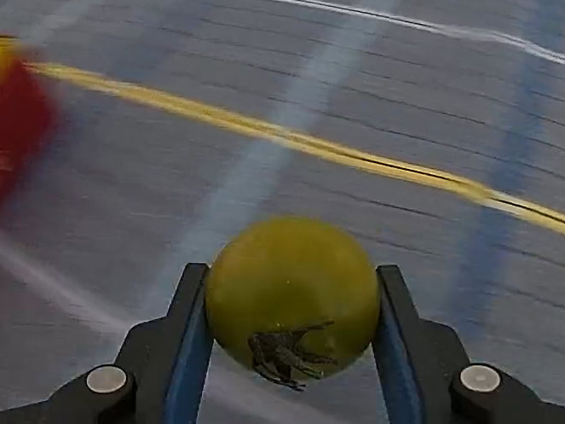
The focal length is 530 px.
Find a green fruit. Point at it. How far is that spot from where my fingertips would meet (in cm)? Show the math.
Where the fingertips would meet: at (292, 289), depth ≈ 12.9 cm
Green fruit: at (291, 295), depth ≈ 9.7 cm
Forward = object depth − fingertip depth = 9.7 − 12.9 = -3.2 cm
Right of the fingertips ≈ 0.0 cm
Down from the fingertips ≈ -0.8 cm
Distance = √(forward² + right² + down²) = √((-3.2)² + 0.0² + (-0.8)²) = 3.3 cm
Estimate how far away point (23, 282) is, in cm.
19.5
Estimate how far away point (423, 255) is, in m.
0.185
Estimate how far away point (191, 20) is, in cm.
31.6
